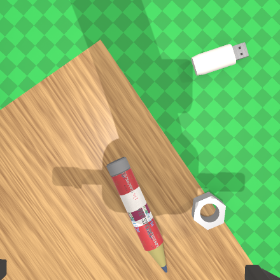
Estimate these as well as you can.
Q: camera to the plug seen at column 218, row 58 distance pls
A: around 22.1 centimetres
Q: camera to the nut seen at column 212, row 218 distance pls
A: around 23.2 centimetres
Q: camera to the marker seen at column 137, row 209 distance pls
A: around 22.4 centimetres
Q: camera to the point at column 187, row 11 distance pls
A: around 22.8 centimetres
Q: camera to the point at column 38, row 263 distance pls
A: around 25.2 centimetres
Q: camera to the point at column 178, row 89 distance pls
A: around 23.3 centimetres
